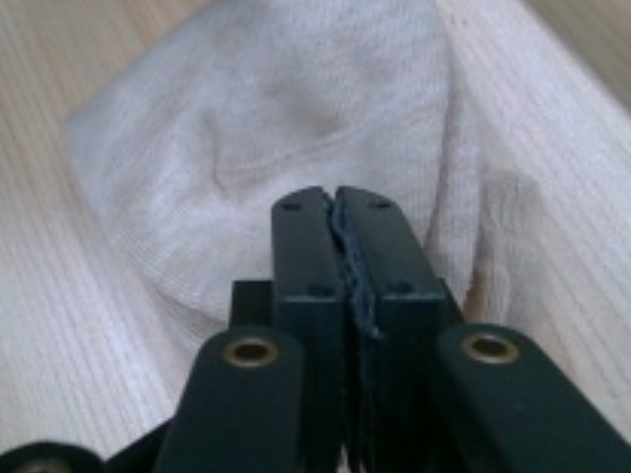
For this image, determine the depth of the spot at pixel (254, 294).
78 mm
Is it more than 30 mm from the camera to the spot at pixel (217, 376)?
yes
Need the closer of the spot at pixel (367, 318) and the spot at pixel (138, 28) to the camera.
the spot at pixel (367, 318)
Report the depth value at the spot at pixel (86, 41).
176 mm
distance from camera to the spot at pixel (513, 102)?
153 mm
Tell me how far it is between the spot at pixel (486, 16) and the spot at pixel (217, 376).
132 mm
